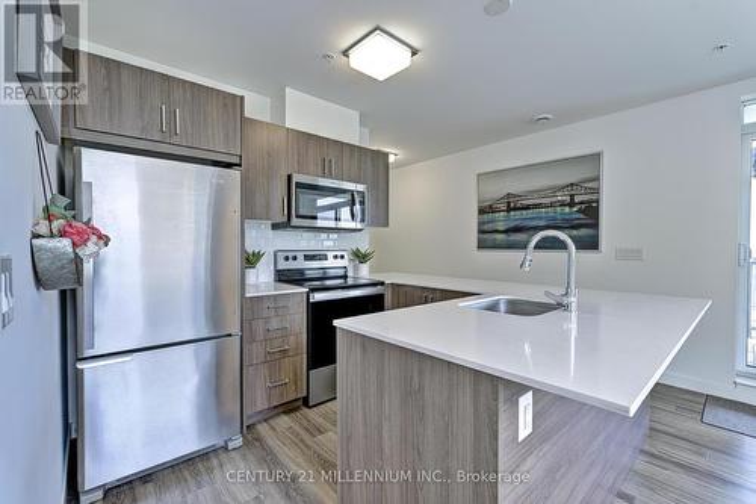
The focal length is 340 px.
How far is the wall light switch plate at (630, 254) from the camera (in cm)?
319.9
